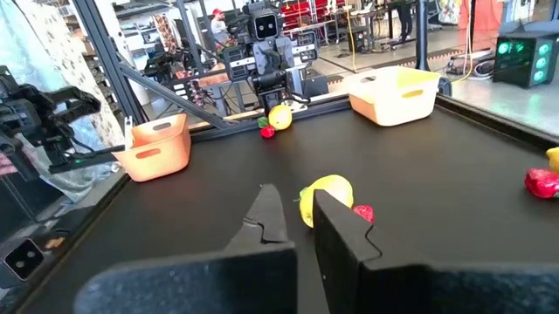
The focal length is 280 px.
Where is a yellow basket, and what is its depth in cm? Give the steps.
Position in the image: (393, 91)
Edges: (351, 103), (437, 87)
Size in the image = sqrt((437 - 351)**2 + (103 - 87)**2) = 87 px
Actual size ~ 18.5 cm
Distance = focal length * actual size / size in the image = 280 * 18.5 / 87 = 59.5 cm
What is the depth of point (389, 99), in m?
0.550
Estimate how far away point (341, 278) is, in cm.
7.3
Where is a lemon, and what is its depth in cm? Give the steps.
Position in the image: (280, 117)
Edges: (268, 116), (292, 116)
Size in the image = 292 - 268 = 24 px
Actual size ~ 5.7 cm
Distance = focal length * actual size / size in the image = 280 * 5.7 / 24 = 66.5 cm
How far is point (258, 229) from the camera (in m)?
0.075
